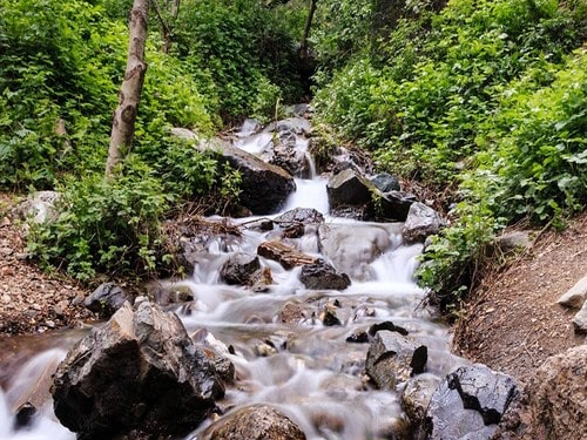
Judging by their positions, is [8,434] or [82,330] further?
[82,330]

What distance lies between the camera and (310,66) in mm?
17876

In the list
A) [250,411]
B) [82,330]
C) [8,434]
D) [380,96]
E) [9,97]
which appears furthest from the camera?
[380,96]

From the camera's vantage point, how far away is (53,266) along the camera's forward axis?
5941mm

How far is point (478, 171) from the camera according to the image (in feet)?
20.3

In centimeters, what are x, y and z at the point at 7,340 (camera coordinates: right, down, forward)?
(-243, 103, 496)

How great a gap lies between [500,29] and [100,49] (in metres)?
6.70

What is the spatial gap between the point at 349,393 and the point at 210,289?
2.76m

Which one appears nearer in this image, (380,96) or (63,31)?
(63,31)

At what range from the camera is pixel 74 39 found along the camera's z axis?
8.70 meters

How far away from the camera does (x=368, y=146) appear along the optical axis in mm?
10721

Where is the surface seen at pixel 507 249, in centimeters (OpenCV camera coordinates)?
(217, 30, 532)

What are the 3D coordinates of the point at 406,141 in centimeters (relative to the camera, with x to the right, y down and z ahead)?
(206, -143, 962)

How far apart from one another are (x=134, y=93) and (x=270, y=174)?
2971 millimetres

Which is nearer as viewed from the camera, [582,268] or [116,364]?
[116,364]

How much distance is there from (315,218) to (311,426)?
16.4 ft

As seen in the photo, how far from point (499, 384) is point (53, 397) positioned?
306cm

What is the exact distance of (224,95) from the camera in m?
14.5

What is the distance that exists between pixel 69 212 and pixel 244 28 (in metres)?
11.7

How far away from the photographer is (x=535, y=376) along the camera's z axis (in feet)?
8.78

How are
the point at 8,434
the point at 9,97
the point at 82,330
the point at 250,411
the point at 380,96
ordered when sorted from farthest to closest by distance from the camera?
the point at 380,96 → the point at 9,97 → the point at 82,330 → the point at 8,434 → the point at 250,411

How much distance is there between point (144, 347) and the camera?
12.9ft

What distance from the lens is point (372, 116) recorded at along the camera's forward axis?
1090 cm
